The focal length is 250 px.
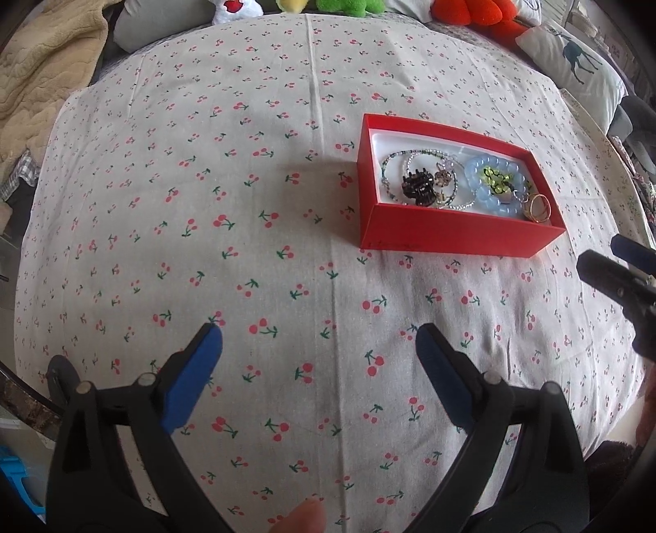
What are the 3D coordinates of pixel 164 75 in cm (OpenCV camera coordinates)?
(-23.5, -28.3, 25.8)

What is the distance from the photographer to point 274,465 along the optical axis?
0.119 metres

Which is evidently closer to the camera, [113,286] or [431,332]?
[431,332]

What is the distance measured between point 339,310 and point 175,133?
25.1 cm

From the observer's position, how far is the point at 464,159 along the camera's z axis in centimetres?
17.4

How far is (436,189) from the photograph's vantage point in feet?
0.541

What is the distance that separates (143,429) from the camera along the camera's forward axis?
43 mm

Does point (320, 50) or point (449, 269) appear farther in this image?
point (320, 50)

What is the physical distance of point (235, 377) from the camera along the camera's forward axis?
0.145 meters

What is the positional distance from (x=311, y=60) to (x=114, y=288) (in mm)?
356

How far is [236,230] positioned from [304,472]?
176 mm

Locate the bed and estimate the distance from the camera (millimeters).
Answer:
(205,205), 188 millimeters

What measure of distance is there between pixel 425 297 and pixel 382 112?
196 millimetres

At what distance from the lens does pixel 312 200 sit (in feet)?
0.632

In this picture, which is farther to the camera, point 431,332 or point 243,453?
point 243,453

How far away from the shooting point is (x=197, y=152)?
0.695 feet

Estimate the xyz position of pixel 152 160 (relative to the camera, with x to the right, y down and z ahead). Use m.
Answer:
(-0.175, -0.105, 0.213)

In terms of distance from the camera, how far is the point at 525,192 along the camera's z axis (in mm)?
159
